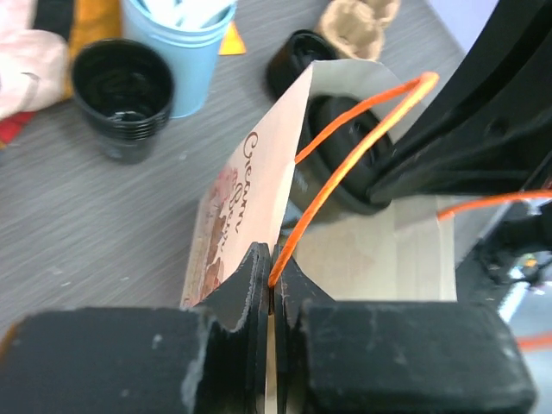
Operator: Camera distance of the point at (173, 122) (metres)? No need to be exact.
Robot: It's 0.44 metres away.
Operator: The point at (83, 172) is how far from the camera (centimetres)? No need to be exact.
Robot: The point at (83, 172) sits about 38 centimetres away.
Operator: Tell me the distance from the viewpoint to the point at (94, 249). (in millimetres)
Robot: I'd say 365 millimetres.
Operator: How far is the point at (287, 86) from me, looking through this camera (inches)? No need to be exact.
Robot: Approximately 18 inches.
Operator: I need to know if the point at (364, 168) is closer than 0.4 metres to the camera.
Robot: Yes.
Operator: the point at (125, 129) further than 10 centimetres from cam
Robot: Yes.
